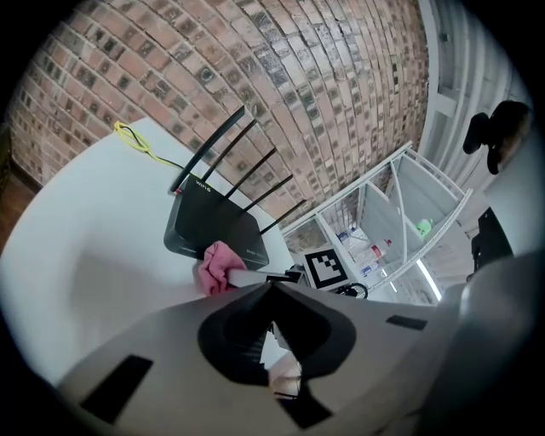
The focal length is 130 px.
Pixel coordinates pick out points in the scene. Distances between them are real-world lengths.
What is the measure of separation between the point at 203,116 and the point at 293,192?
0.57 m

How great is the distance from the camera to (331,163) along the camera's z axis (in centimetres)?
65.4

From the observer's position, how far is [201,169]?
398mm

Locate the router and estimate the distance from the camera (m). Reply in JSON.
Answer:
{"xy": [213, 226], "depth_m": 0.233}

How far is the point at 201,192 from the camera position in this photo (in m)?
0.26

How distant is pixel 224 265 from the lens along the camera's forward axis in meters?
0.19

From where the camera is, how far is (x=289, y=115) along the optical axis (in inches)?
16.36

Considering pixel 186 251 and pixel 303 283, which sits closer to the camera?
pixel 303 283

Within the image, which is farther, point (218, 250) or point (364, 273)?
point (364, 273)

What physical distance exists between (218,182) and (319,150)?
1.623ft

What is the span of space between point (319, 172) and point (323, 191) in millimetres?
168

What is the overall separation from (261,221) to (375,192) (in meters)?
0.81

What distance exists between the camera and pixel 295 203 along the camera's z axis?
806 millimetres

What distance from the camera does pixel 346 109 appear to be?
0.44 meters

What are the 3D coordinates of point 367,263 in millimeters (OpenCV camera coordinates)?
(680, 336, 759)

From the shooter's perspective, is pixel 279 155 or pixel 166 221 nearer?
pixel 166 221

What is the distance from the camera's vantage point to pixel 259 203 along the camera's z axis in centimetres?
71.1

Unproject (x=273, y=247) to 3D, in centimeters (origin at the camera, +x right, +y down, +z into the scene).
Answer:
(1.0, 13.7, 55.7)
